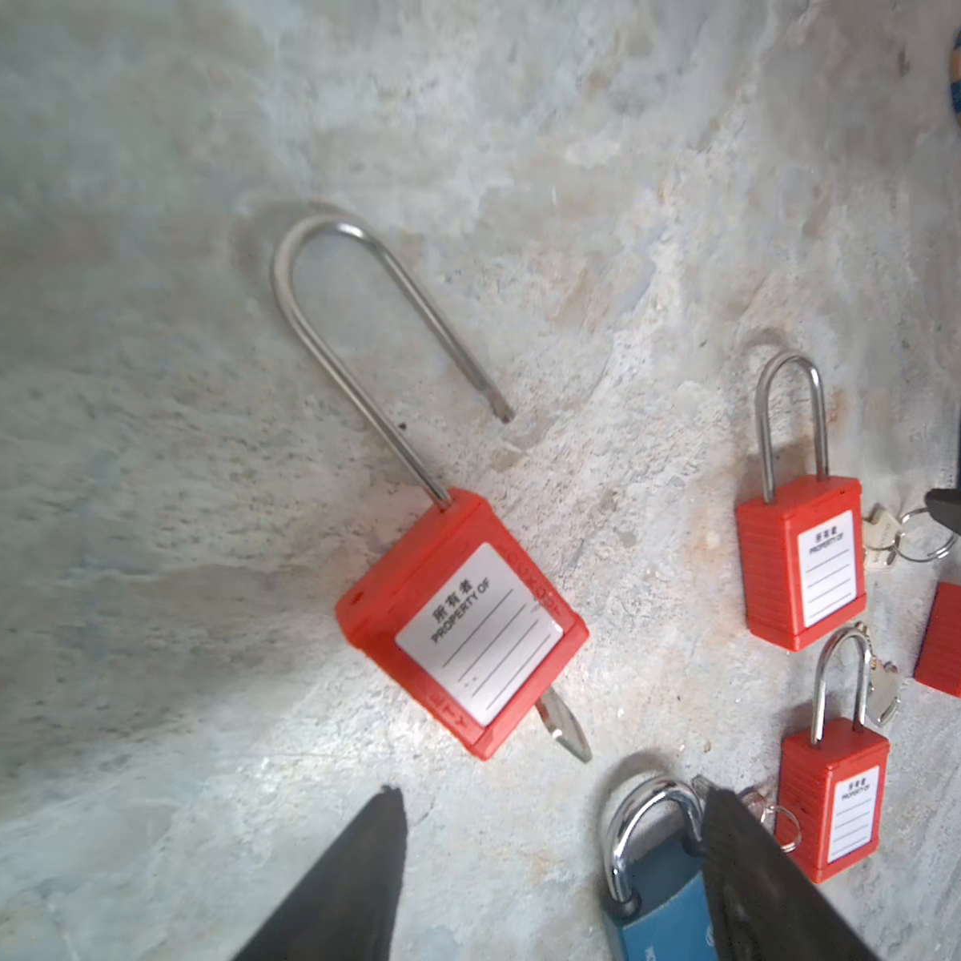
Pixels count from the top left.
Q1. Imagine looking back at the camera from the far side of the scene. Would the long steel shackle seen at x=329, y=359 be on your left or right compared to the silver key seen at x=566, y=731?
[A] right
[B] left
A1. A

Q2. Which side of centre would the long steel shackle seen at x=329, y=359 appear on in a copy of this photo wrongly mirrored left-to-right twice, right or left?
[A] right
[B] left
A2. B

